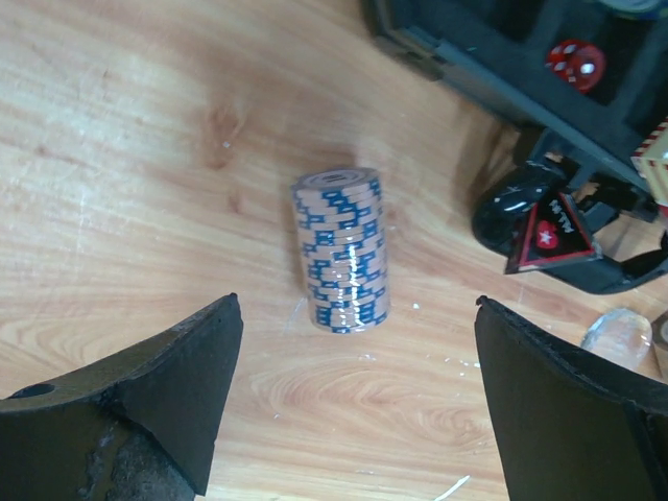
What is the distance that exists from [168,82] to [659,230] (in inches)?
12.19

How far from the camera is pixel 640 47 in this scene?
179mm

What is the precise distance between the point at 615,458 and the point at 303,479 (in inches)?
9.76

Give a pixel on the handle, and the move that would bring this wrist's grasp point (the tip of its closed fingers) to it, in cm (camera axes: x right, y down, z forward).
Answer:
(600, 277), offset (15.0, -0.3, 10.8)

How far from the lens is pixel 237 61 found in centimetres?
19.0

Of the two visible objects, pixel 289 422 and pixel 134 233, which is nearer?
pixel 134 233

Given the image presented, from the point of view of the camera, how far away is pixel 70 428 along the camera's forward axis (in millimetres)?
62

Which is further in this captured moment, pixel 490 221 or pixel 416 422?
pixel 416 422

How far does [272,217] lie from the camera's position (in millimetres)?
217

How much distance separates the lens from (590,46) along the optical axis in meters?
0.178

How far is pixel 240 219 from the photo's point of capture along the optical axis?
0.213 meters

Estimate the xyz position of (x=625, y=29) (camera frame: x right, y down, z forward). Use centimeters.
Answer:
(12.6, -9.5, 18.6)

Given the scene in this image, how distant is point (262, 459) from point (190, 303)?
11.0 centimetres

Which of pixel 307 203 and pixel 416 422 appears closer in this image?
pixel 307 203

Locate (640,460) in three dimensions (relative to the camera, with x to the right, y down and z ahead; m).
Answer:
(0.043, 0.029, 0.060)

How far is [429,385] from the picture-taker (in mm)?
281

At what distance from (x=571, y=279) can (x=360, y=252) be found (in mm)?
145

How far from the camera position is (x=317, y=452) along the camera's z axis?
10.82 inches
